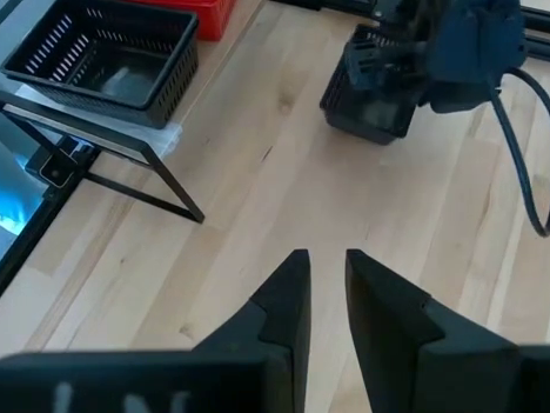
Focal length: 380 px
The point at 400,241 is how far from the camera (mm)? Roughly 451 mm.
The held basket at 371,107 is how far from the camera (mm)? Roughly 482 mm.
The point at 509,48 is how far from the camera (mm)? Roughly 319 mm.
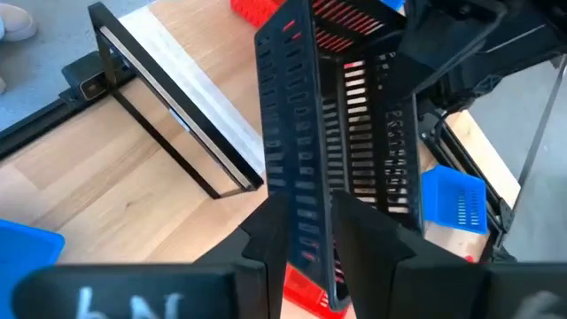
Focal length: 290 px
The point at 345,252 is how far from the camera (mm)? Roughly 90 mm.
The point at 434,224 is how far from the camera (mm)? Roughly 592 mm.
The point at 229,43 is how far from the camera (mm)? Roughly 300 mm.
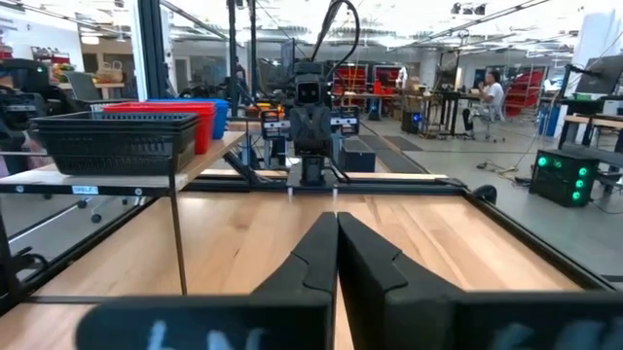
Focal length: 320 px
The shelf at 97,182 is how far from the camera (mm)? Roughly 361 mm.
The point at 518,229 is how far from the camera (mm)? Roughly 559 mm.
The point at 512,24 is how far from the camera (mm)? Roughly 4294 mm.
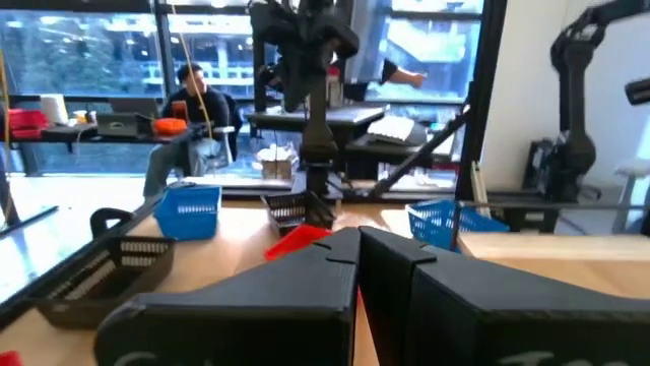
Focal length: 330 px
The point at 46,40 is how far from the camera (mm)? Roughly 2916 mm.
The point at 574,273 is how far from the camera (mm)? Roughly 285 mm.
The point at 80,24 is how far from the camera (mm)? Roughly 2941 mm.
